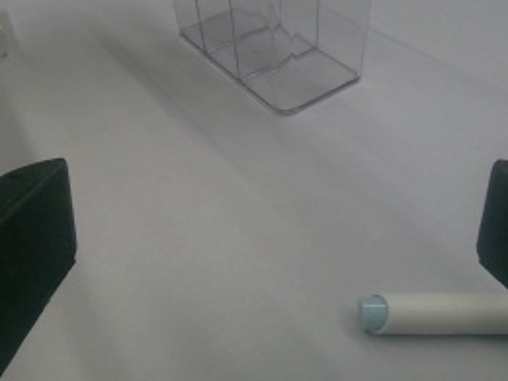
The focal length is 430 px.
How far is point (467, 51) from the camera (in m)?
0.26
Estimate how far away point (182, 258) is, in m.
0.17
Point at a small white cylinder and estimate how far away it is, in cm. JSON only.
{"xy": [397, 313], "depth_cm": 13.3}
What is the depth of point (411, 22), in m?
0.28
